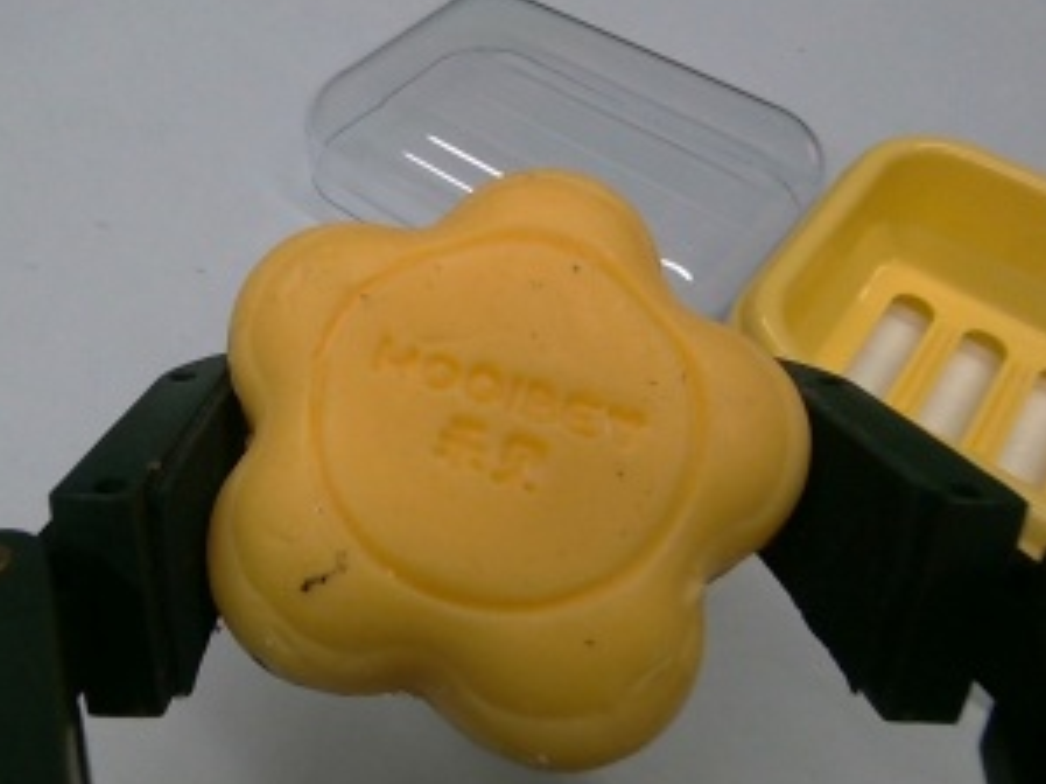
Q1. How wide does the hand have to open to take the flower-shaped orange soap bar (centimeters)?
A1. 5.3 cm.

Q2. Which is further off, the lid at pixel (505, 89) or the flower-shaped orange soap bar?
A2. The lid.

